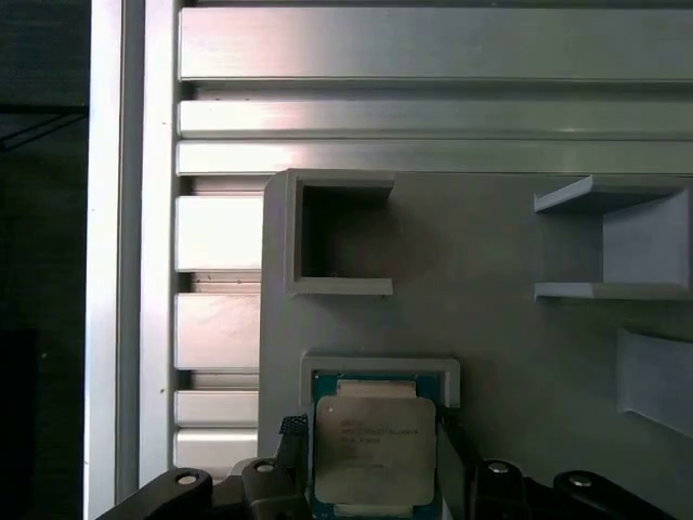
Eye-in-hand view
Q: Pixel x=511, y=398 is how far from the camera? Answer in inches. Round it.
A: 7 in.
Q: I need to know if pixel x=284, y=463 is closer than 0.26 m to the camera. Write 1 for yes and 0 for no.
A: 1
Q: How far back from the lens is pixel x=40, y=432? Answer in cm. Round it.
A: 100 cm.
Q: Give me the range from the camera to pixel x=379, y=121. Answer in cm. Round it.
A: 18 cm.
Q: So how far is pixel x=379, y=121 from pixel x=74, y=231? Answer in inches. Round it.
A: 42 in.
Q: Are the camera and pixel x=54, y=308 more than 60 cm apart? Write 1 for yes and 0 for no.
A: 1
